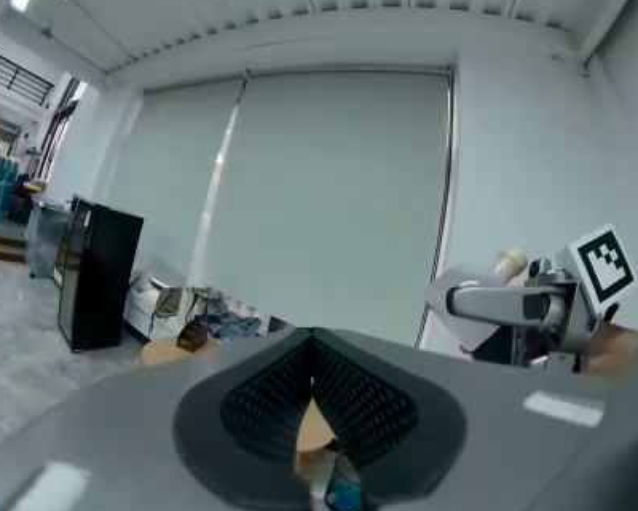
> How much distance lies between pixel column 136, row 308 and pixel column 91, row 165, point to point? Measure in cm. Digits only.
209.6
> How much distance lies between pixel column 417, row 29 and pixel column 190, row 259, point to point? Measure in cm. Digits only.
242.9
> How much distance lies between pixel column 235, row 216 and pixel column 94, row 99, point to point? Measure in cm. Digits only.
367.0
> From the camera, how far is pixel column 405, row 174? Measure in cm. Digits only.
139.3
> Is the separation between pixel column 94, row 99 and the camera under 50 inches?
No
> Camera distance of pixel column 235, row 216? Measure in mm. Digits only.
1762
